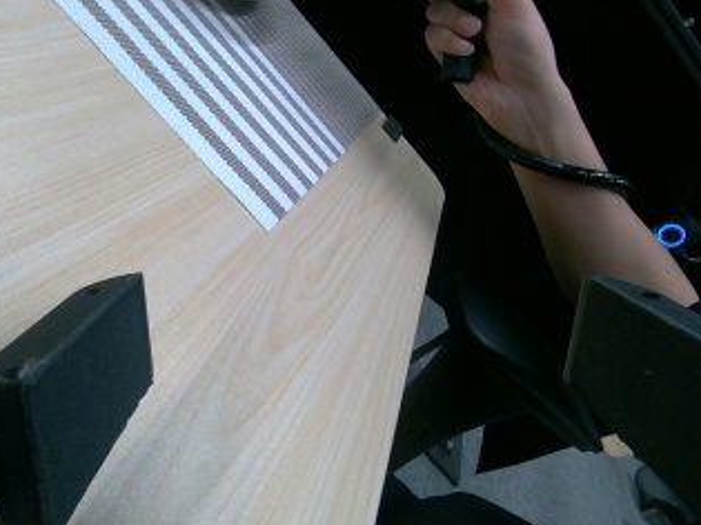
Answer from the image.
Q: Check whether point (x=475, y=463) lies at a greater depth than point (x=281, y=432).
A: yes
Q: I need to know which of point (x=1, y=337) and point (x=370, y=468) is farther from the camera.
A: point (x=370, y=468)
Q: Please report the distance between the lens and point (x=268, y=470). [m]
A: approximately 0.152 m
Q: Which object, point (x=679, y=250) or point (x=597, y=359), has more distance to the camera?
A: point (x=679, y=250)
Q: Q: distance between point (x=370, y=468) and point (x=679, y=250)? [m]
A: approximately 1.275 m
